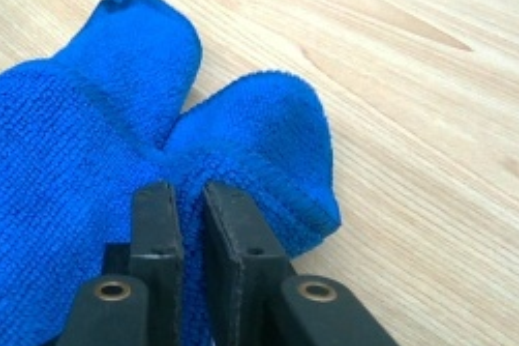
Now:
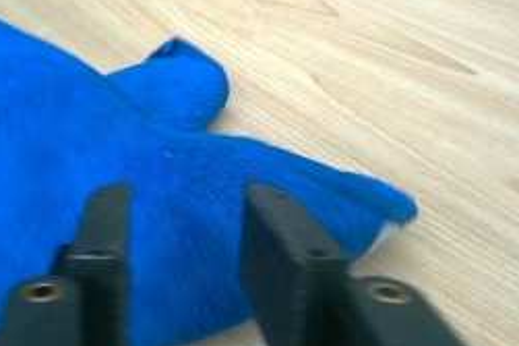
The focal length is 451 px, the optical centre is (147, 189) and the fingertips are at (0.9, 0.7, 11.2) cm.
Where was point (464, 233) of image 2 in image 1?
[457, 216]
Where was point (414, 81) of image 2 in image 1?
[407, 57]
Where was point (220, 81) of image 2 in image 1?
[192, 40]
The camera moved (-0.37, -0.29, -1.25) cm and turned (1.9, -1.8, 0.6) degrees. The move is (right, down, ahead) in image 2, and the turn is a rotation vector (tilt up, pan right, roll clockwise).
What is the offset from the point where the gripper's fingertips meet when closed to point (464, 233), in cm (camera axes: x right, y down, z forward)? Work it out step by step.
Same point in image 1: (457, 216)
Lens distortion: small
Corrected for the turn = (457, 216) rotated by (-1.9, 1.8, -0.6) degrees = (479, 228)
Shift in x = 479 - 464 = 15 px
Pixels from centre = 479 - 147 = 332 px
Depth = (focal length * move right - pixels from centre * move ahead) / shift = (451 * (-0.37) - 332 * (-1.25)) / 15 = (-166.87 - (-415)) / 15 = 248.13 / 15 = 16.5 cm
Right of the camera = (x - centre x) * depth / focal length = (464 - 147) * 16.5 / 451 = 11.6 cm
Down from the camera = (y - centre y) * depth / focal length = (233 - 189) * 16.5 / 451 = 1.6 cm
From the fingertips = (right, down, depth) - fingertips = (11.6, 1.6, 16.5) - (0.9, 0.7, 11.2) = (10.7, 0.9, 5.3) cm
Would the fingertips close on that exact spot? no
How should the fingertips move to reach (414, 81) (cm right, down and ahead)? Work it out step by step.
Same point in image 1: (407, 57)
Lens distortion: small
Corrected for the turn = (407, 57) rotated by (-1.9, 1.8, -0.6) degrees = (422, 68)
Shift in y = 68 - 81 = -13 px
Pixels from centre = 68 - 189 = -121 px
Depth = (focal length * move down - pixels from centre * move ahead) / shift = (451 * (-0.29) - (-121) * (-1.25)) / (-13) = (-130.79 - 151.25) / (-13) = -282.04 / (-13) = 21.7 cm
Right of the camera: about 13.0 cm
Down from the camera: about -5.2 cm
From the fingertips = (right, down, depth) - fingertips = (13.0, -5.2, 21.7) - (0.9, 0.7, 11.2) = (12.1, -5.9, 10.5) cm
Would the fingertips close on that exact spot? no
